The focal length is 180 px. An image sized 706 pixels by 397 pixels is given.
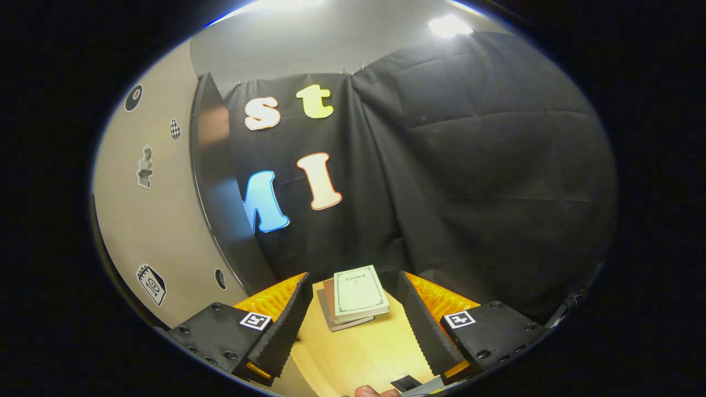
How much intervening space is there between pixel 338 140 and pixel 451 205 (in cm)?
70.8

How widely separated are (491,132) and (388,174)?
556 millimetres

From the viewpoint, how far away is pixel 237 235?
402 mm

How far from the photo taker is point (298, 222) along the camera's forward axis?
0.833m

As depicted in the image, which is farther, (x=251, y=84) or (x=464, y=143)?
(x=251, y=84)

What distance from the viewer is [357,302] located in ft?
1.464

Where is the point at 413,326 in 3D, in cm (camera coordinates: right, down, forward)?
(4.2, 9.8, 8.9)

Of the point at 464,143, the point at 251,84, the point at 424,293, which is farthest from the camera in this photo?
the point at 251,84

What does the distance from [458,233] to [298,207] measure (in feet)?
2.486

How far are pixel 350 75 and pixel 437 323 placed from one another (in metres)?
1.483

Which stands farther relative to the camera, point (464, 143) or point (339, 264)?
point (339, 264)

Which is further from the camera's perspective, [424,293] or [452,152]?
[452,152]

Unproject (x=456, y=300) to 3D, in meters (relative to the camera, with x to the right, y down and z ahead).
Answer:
(0.069, 0.076, 0.087)

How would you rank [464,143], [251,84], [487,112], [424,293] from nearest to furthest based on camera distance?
[424,293], [487,112], [464,143], [251,84]

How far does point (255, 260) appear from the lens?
466 mm

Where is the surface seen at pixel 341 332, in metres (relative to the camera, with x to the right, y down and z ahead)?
(-0.040, 0.465, 0.409)

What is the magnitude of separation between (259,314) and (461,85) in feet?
3.069

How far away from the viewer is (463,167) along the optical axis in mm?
594

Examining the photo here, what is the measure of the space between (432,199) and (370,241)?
430 mm

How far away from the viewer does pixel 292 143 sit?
83.8 cm

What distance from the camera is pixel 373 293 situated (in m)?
0.476

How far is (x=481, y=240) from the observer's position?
0.553 m

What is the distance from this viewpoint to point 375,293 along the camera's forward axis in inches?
18.52
